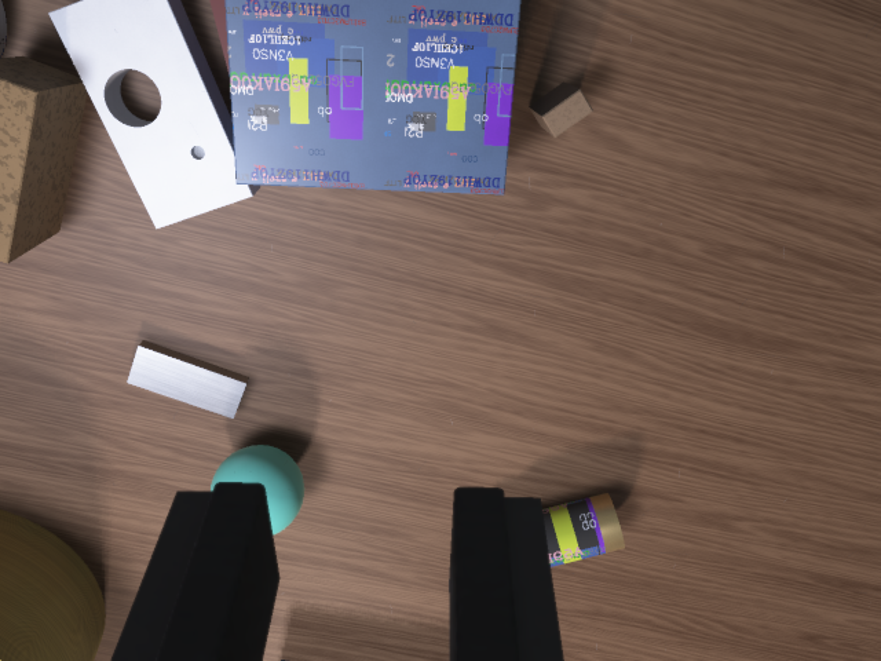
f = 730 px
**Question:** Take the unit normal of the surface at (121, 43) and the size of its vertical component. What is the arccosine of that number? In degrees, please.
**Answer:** 0

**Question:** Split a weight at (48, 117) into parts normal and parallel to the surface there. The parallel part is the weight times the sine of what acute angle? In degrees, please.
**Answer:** 90

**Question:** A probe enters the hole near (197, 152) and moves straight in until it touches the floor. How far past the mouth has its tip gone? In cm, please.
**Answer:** 0.7

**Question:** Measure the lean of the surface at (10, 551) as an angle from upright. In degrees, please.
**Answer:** 4

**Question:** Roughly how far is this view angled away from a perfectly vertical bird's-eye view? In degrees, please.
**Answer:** 23

